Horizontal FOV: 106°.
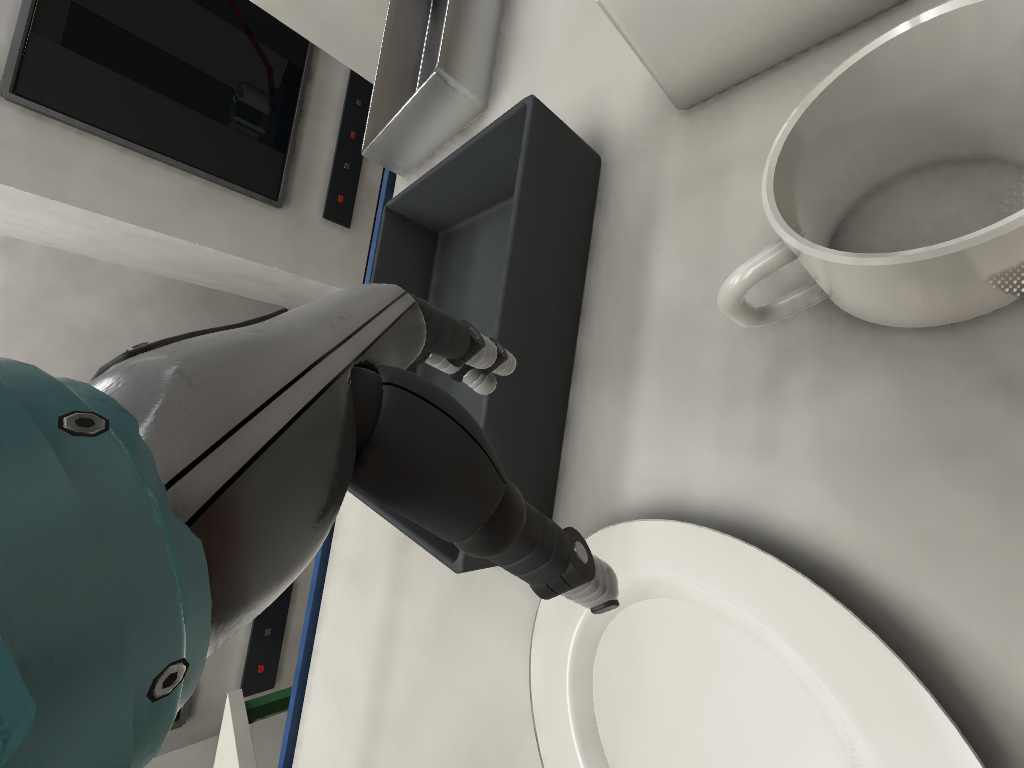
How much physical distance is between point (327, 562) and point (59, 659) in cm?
78.2

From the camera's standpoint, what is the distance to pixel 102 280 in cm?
379.1

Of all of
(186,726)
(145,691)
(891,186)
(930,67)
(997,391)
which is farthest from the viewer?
(186,726)

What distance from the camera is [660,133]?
307 mm

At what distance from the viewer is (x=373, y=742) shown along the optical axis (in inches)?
19.00

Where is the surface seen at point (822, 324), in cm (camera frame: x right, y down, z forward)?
(16.8, -3.2, 20.9)

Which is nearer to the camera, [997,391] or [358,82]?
[997,391]

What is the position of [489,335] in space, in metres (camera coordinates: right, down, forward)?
(-0.025, -0.053, 0.422)

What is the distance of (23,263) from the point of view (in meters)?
3.47

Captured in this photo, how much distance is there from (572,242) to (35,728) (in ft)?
1.11

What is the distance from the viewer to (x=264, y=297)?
371.8 centimetres

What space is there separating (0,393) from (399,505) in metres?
0.06

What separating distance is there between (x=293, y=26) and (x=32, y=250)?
3948mm

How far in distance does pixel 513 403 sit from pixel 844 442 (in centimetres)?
19.2

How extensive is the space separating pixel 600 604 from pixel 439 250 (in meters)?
0.51

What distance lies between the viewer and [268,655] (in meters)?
2.53

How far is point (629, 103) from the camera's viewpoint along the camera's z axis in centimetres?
33.5

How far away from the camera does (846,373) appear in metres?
0.20

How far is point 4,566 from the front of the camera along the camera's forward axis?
3.1 cm

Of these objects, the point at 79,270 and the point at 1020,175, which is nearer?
the point at 1020,175

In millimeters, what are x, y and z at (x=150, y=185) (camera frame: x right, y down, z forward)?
(-2096, -1151, 2238)

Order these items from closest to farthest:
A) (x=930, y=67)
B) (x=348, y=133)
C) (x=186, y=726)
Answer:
(x=930, y=67)
(x=186, y=726)
(x=348, y=133)

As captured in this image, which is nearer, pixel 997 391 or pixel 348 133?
pixel 997 391
